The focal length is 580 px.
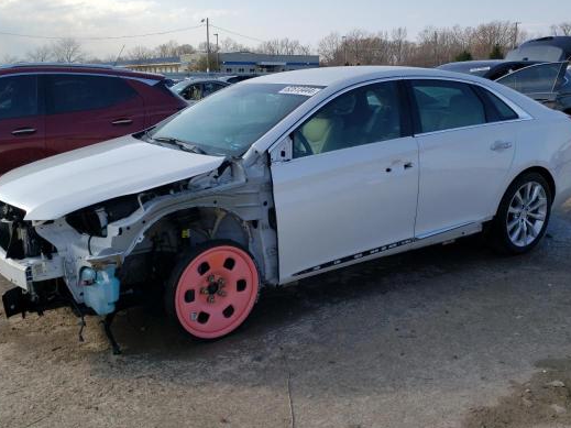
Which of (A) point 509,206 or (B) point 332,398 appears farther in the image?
(A) point 509,206

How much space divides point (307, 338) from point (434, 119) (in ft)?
6.57

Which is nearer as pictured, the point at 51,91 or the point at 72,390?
the point at 72,390

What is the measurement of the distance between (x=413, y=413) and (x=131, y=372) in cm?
161

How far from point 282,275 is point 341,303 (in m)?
0.69

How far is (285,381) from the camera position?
3320mm

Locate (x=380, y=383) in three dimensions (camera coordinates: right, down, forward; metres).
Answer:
(0.52, 0.94, 3.28)

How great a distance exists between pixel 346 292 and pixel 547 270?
1.80m

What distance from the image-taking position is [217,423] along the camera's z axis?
9.66 feet

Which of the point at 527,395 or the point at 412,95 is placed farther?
the point at 412,95

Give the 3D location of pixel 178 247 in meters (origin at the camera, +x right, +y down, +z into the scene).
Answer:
(-0.70, 0.22, 3.80)

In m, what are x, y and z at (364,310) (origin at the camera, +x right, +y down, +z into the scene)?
(0.57, 0.69, 4.23)

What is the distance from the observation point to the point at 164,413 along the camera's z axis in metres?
3.03

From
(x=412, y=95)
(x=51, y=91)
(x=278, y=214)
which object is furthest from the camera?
(x=51, y=91)

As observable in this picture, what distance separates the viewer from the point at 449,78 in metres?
4.86

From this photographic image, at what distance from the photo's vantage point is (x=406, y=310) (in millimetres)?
4229

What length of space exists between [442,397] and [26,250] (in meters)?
2.53

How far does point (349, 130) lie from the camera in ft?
13.6

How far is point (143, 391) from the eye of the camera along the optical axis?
3.23 m

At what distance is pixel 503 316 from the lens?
4130mm

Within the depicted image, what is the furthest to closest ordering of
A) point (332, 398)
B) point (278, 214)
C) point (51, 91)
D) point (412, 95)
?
point (51, 91) > point (412, 95) > point (278, 214) > point (332, 398)

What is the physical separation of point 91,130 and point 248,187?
3.50m

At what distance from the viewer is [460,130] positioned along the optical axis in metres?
4.68
